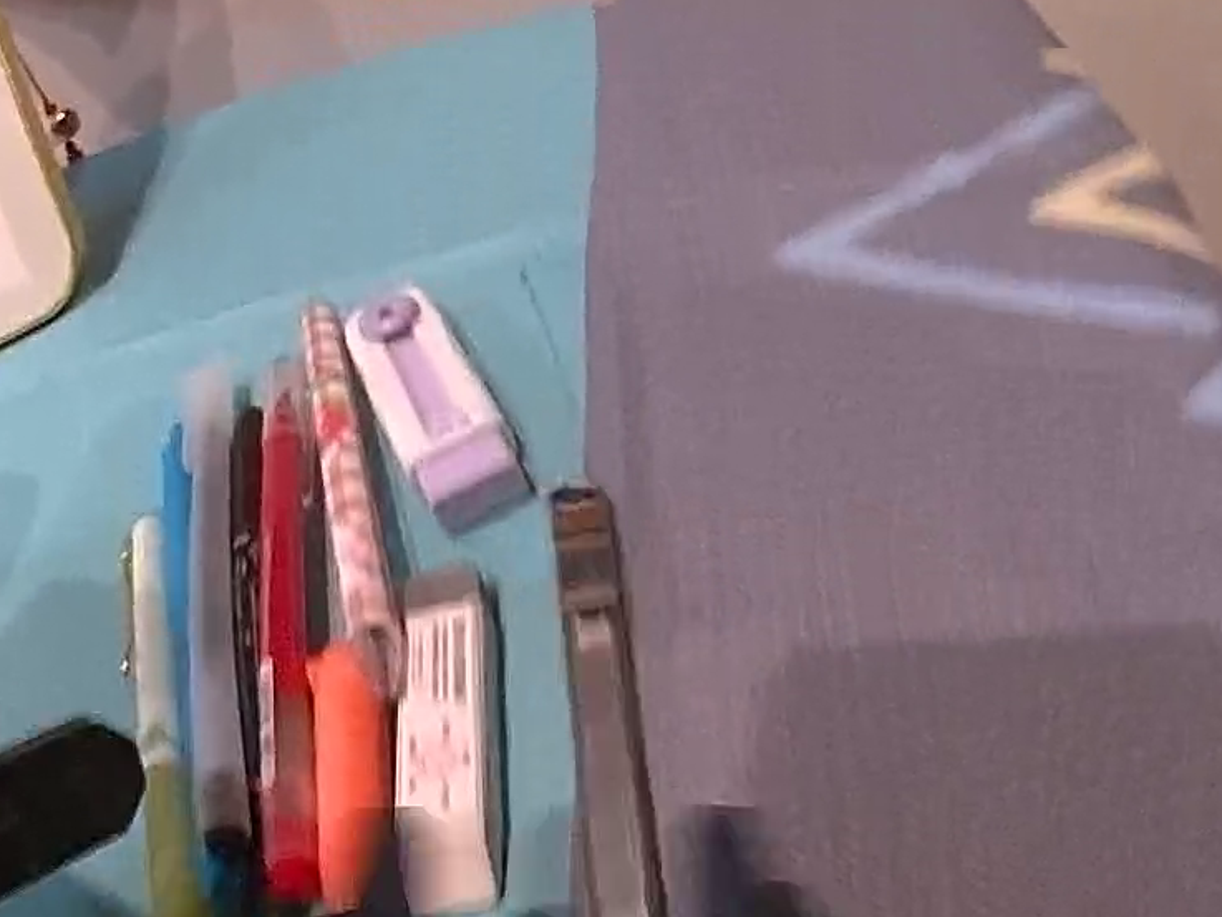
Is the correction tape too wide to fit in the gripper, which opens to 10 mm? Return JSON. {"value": true}
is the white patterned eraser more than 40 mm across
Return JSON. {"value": false}
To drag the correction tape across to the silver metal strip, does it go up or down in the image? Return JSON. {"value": "down"}
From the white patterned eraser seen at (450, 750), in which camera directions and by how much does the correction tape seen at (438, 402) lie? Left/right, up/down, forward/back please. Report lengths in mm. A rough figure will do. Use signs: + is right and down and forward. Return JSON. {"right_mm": -8, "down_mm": -66, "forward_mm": 50}
